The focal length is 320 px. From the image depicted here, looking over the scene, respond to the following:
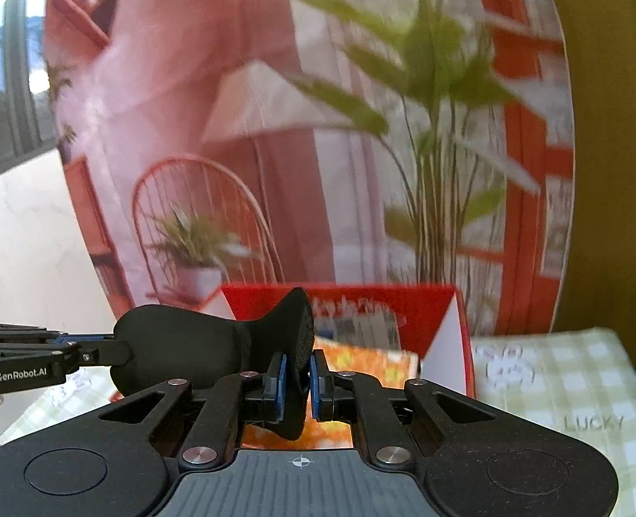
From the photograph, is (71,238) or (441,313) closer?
(441,313)

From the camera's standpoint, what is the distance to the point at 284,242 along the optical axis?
59.7 centimetres

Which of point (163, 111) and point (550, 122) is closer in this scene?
point (550, 122)

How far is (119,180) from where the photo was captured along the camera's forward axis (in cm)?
70.6

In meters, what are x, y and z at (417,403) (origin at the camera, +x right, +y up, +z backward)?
(0.026, -0.037, -0.077)

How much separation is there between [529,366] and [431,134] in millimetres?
347

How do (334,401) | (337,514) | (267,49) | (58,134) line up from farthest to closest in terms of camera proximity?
(58,134) → (267,49) → (334,401) → (337,514)

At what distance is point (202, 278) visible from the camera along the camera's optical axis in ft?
2.39

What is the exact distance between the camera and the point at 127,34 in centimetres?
51.5

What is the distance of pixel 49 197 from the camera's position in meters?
0.88

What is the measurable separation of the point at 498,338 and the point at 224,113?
590 mm

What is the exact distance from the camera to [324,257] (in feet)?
1.90

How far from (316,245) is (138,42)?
588 mm

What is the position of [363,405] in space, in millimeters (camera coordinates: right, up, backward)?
(12, -36, -76)

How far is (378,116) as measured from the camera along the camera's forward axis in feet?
1.44

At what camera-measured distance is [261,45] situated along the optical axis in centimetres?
44.6

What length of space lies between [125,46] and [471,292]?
2.802 feet

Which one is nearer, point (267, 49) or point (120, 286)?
point (267, 49)

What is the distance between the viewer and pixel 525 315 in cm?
45.5

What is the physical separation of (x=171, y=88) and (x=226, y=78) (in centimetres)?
13.8

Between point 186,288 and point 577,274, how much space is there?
828 mm

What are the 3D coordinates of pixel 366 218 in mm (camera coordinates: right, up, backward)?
(77, 64, -515)

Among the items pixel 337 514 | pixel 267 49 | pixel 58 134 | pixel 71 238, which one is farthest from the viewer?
pixel 71 238
